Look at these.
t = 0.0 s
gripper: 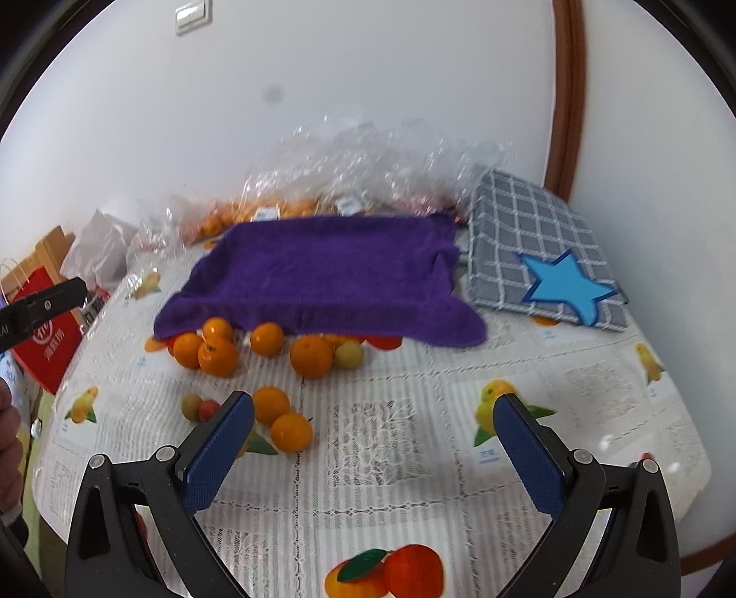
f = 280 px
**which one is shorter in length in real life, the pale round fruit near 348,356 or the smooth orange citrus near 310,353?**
The pale round fruit

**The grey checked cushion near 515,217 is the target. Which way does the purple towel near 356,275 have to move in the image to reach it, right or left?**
Right

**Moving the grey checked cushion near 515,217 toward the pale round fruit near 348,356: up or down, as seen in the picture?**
Down

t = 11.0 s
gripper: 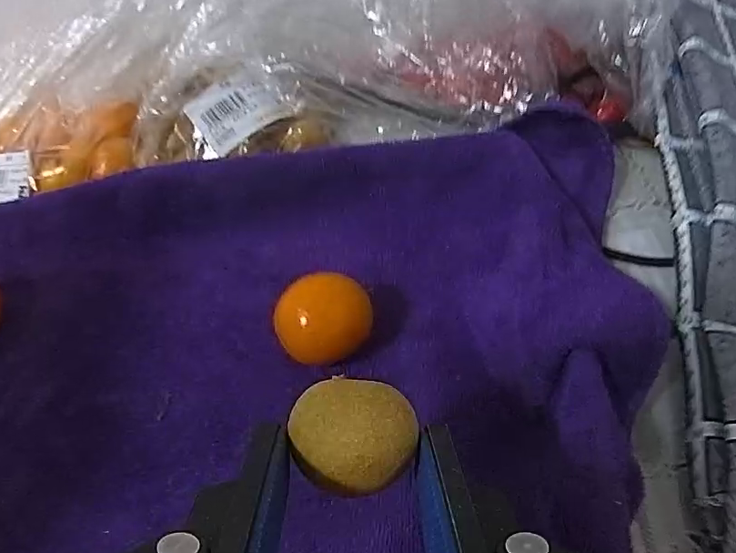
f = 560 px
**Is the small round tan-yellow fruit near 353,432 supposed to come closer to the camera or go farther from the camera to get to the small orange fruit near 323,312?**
Farther

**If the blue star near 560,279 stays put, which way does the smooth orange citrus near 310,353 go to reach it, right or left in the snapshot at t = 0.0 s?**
Right

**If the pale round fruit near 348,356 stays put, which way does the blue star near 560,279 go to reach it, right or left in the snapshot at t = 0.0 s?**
Left

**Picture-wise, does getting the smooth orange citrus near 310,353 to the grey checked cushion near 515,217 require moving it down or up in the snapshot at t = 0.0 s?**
Up

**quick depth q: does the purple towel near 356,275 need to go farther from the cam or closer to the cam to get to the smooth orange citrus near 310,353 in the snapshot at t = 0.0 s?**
Closer

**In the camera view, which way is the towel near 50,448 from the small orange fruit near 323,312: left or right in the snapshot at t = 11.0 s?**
Left

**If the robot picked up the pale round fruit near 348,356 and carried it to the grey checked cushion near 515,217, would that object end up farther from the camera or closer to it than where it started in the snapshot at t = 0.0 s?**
Farther

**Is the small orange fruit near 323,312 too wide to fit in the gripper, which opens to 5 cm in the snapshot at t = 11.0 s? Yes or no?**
No

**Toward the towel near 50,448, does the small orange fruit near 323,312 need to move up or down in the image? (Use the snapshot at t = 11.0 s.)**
Down

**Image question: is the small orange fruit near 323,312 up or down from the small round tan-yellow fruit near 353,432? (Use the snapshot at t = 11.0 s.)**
Up

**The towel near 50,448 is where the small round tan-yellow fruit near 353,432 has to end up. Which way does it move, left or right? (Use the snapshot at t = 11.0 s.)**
Left

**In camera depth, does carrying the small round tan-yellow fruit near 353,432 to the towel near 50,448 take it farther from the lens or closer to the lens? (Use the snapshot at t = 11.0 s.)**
Farther

